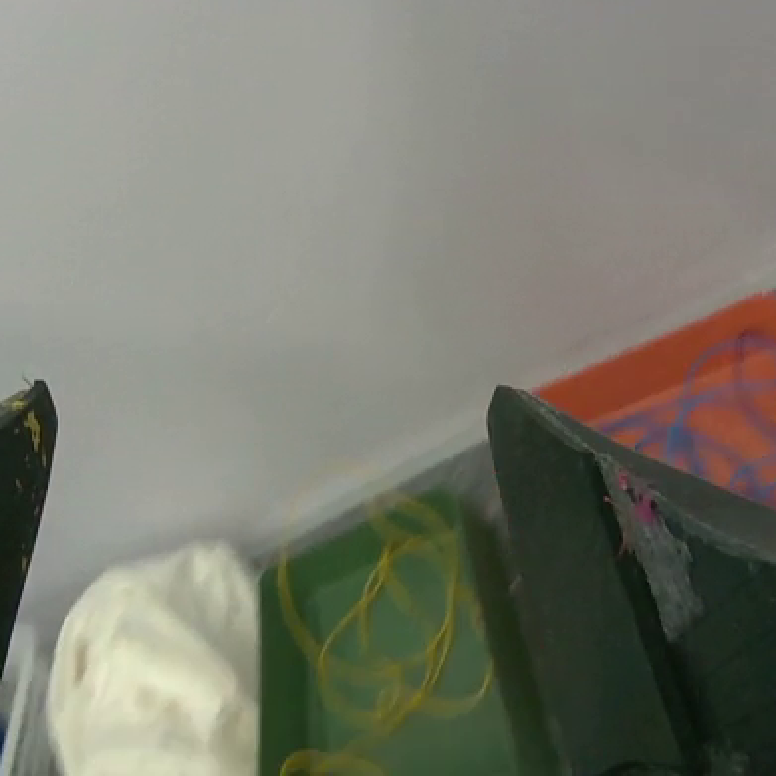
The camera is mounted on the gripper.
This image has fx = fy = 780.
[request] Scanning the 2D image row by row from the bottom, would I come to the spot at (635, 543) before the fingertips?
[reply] yes
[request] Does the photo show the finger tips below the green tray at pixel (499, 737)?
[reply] no
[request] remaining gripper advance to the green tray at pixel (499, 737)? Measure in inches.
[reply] 0.8
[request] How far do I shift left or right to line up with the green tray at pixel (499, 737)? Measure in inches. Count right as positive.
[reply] 5.3
